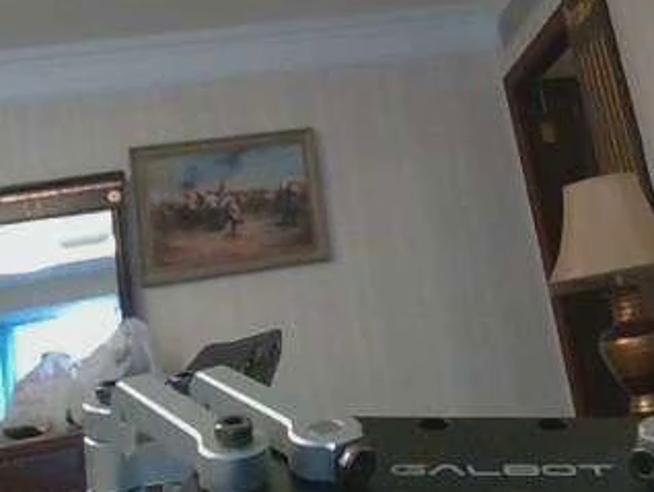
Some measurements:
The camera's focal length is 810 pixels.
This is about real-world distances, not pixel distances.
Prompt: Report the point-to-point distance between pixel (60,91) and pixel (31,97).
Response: Looks like 0.12m.

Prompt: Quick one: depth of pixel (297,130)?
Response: That's 3.71m.

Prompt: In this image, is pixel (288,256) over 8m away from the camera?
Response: no

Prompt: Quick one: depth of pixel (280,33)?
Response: Approximately 3.75m.

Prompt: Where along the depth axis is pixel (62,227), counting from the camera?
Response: Approximately 3.54m.

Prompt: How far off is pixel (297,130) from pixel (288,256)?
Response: Just about 0.58m.

